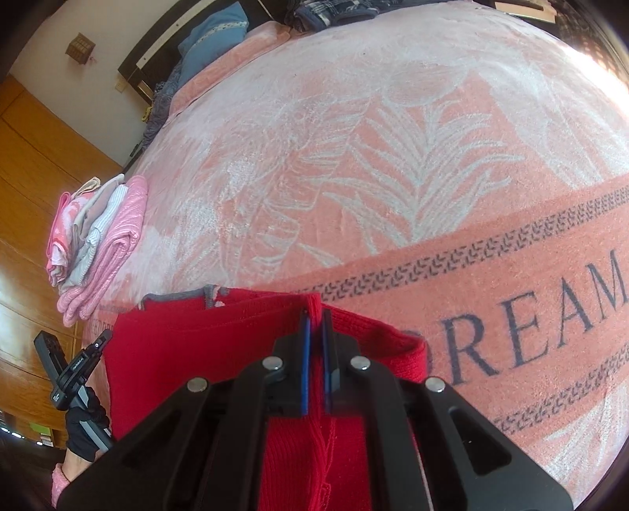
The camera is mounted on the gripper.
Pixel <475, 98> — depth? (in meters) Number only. 0.168
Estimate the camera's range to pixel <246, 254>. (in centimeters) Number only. 22.9
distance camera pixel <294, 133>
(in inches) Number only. 10.9
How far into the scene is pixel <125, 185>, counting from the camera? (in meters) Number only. 0.463
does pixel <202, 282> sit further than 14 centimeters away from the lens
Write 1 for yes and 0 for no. 1
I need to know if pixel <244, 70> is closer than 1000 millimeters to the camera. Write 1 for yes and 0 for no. 1
